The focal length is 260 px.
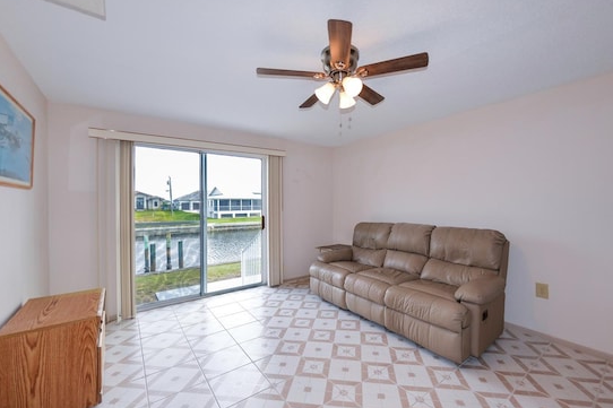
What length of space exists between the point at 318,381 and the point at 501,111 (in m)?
3.14

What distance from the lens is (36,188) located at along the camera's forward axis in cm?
233

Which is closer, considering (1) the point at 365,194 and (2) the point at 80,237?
(2) the point at 80,237

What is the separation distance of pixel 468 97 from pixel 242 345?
328cm

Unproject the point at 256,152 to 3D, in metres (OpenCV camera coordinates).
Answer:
(-0.74, -0.75, 3.90)

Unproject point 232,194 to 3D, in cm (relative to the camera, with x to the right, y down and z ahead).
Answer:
(-111, -12, 394)

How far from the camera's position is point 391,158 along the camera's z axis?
391cm

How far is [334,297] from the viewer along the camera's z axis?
3.17m

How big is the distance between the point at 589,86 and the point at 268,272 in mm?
4067

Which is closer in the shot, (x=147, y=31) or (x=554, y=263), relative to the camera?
(x=147, y=31)

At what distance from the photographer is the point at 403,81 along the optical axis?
234 cm

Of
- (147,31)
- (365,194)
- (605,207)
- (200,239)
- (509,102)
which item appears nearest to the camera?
(147,31)

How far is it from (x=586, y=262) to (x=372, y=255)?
198cm

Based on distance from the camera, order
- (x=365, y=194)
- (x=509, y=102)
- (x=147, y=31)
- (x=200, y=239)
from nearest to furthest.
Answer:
(x=147, y=31)
(x=509, y=102)
(x=200, y=239)
(x=365, y=194)

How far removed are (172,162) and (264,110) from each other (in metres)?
1.46

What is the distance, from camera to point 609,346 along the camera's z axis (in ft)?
6.93

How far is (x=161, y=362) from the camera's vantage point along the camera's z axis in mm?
2116

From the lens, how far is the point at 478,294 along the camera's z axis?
206cm

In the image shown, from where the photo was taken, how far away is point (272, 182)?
412 cm

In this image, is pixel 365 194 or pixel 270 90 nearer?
pixel 270 90

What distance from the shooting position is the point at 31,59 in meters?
1.95

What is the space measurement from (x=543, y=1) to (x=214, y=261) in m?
4.02

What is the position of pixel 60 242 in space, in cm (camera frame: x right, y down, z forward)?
(-256, 41, 270)
